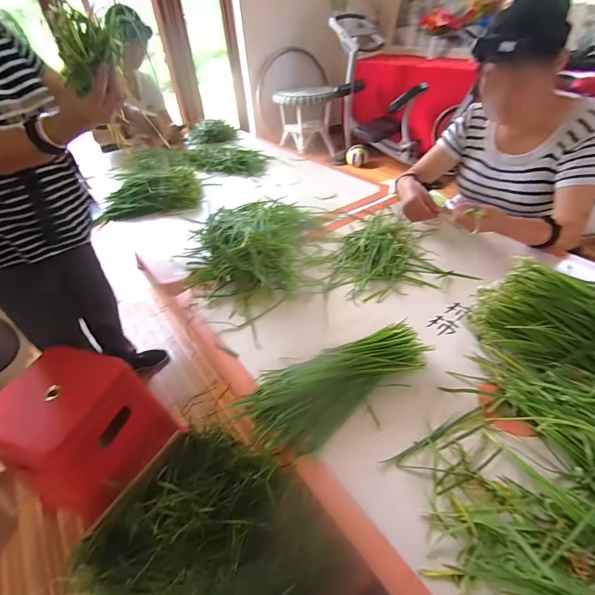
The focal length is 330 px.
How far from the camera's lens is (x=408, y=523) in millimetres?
400

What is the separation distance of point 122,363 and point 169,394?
464mm

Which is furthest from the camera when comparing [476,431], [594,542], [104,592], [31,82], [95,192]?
[95,192]

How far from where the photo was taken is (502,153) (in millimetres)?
926

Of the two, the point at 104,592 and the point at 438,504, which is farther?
the point at 104,592

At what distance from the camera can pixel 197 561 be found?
738 mm

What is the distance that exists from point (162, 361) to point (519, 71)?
1602 millimetres

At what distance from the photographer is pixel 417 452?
456 millimetres

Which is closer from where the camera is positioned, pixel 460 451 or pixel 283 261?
pixel 460 451

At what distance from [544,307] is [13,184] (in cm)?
113.9

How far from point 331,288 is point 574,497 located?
49.1cm

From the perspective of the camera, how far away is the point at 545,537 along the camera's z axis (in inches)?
14.42

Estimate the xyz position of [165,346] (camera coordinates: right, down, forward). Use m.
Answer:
(-0.629, 0.231, 1.584)

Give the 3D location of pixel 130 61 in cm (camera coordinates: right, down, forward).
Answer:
(-77.3, -109.4, 154.0)

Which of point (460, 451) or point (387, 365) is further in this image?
point (387, 365)

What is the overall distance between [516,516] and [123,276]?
2.074 meters

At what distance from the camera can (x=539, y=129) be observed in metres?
0.838

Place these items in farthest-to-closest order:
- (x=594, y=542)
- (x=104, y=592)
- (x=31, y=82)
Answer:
(x=31, y=82), (x=104, y=592), (x=594, y=542)

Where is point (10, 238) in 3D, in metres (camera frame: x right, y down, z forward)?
(-0.701, -0.144, 0.814)

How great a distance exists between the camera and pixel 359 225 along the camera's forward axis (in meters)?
0.922

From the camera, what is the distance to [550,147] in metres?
0.834

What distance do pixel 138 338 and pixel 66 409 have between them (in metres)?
0.784

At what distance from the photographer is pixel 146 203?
3.514ft
